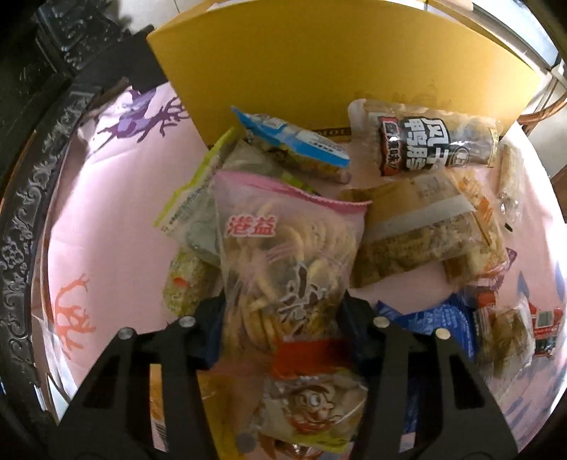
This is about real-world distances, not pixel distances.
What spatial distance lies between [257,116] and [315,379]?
0.138 meters

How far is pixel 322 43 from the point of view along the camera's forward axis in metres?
0.084

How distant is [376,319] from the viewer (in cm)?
7.7

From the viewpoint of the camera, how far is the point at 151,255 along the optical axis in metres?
0.157

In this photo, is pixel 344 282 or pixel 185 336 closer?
pixel 185 336

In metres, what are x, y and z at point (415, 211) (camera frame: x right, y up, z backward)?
(0.072, 0.008, -0.103)

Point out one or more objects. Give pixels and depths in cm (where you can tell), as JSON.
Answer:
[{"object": "black-labelled packet", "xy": [425, 145], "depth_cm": 12.2}, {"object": "cartoon-printed packet", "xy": [312, 407]}, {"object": "blue-and-white packet", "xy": [294, 142], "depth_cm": 10.6}, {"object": "yellow box", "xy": [319, 71], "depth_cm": 10.2}, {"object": "pink tablecloth", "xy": [106, 230], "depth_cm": 17.3}, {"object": "blue packet", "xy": [436, 326]}]

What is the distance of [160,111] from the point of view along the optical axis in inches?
9.15

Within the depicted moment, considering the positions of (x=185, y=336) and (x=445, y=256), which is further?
(x=445, y=256)

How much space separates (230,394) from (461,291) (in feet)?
0.561

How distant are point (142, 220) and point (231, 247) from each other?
134 mm

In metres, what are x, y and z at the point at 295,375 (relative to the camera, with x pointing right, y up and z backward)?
(0.005, -0.061, -0.074)

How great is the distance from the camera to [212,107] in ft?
0.398

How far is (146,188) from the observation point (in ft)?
0.602

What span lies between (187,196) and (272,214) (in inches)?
2.40

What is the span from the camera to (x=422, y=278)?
0.417 ft

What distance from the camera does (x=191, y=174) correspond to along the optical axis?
181 millimetres

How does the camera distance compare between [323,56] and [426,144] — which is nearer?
[323,56]
